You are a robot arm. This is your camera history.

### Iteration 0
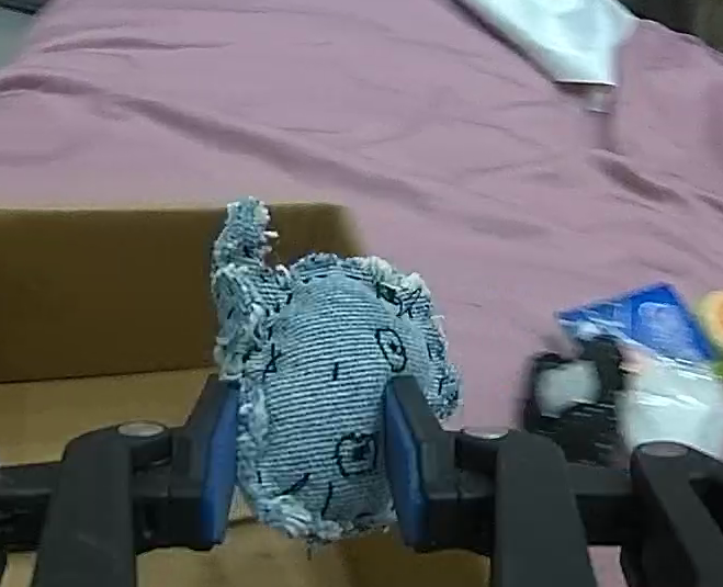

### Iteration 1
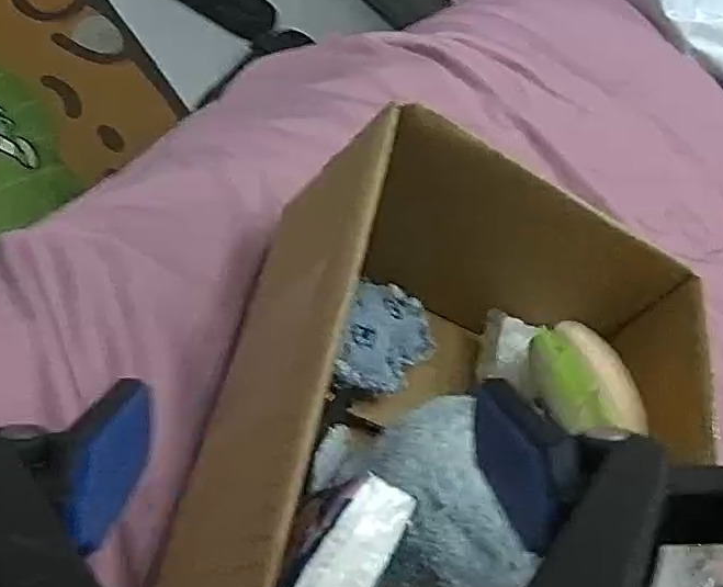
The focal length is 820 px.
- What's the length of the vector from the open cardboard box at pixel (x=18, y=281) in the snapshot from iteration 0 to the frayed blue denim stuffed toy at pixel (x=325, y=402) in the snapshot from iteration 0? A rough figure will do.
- 16 cm
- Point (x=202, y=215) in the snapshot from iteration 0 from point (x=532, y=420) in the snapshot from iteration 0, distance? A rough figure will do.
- 18 cm
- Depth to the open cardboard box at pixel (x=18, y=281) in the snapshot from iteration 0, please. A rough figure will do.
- 27 cm
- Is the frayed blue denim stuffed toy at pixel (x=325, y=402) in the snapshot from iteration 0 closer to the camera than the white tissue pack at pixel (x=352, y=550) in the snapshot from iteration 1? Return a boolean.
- True
